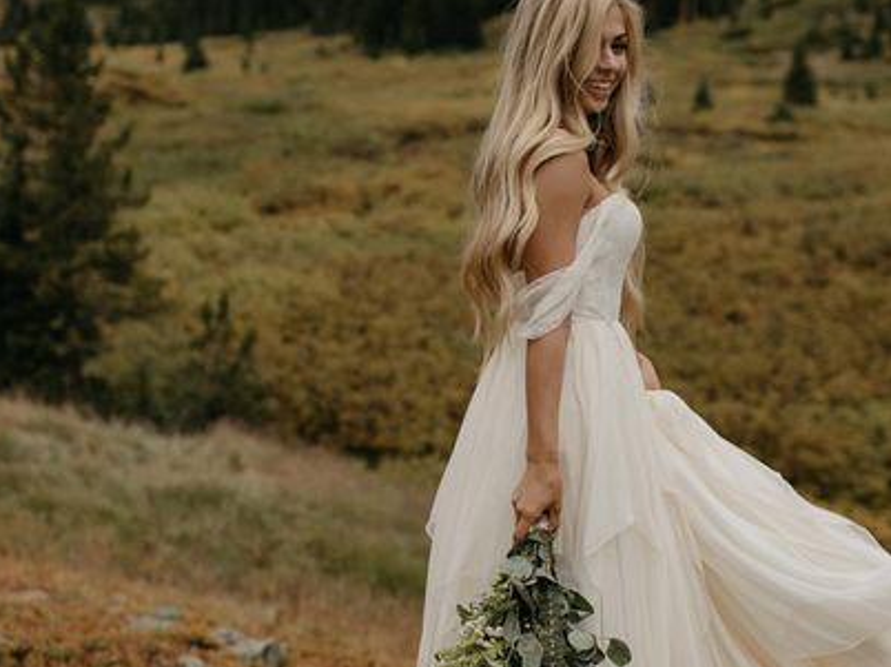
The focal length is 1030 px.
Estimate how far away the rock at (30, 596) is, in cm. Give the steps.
Edge pixels: (5, 598), (49, 598)
Actual size ≈ 30.6 cm
Size in the image = 49 - 5 = 44 px
Distance from the camera = focal length * actual size / size in the image = 1030 * 30.6 / 44 = 716.3 cm
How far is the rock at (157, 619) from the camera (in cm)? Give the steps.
Edge pixels: (128, 619), (179, 619)
Actual size ≈ 35.3 cm
Size in the image = 179 - 128 = 51 px
Distance from the camera = focal length * actual size / size in the image = 1030 * 35.3 / 51 = 712.9 cm
